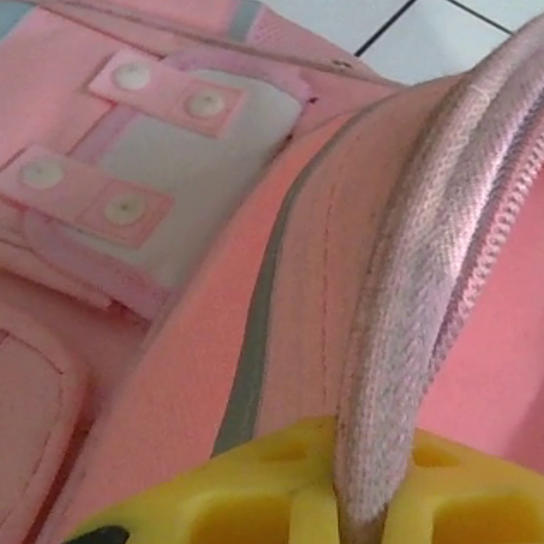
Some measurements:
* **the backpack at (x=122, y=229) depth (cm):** 27
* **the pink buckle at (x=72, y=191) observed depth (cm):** 28
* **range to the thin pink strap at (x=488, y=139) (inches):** 3
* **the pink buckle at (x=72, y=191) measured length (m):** 0.07
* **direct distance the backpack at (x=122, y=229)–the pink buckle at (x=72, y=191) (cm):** 3
